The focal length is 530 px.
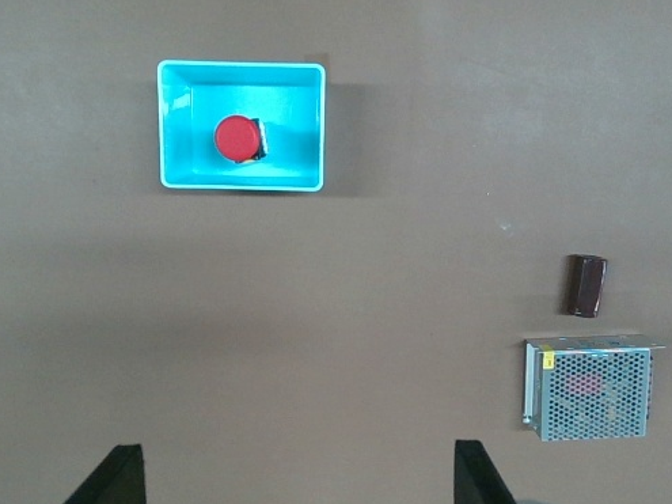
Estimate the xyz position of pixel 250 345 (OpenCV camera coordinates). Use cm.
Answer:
(-9.3, 10.2, 57.0)

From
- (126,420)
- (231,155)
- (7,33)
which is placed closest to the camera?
(231,155)

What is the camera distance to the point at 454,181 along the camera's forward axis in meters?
0.54

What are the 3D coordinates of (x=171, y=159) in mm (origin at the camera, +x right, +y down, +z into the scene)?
(-150, -84, 482)

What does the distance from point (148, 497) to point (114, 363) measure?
16.6 centimetres

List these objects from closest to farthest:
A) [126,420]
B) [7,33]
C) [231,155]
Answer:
[231,155] → [7,33] → [126,420]

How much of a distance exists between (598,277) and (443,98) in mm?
240

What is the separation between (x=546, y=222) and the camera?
545 millimetres

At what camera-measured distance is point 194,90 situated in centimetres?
52.4

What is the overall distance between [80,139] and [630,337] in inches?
24.13

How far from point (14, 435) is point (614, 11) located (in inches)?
30.60

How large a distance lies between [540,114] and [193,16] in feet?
1.17

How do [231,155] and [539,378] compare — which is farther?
[539,378]

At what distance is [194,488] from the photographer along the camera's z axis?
0.60 metres

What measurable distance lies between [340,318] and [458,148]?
0.704ft

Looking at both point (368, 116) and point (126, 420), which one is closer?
point (368, 116)

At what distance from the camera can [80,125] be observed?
0.53m

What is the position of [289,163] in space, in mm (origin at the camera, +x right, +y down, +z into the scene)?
(-47, -90, 539)

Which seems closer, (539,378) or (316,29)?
(316,29)

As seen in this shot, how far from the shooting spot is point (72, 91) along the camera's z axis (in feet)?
1.71

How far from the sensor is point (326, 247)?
1.807 feet

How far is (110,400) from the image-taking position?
58.1cm

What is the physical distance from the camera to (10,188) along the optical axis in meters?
0.54
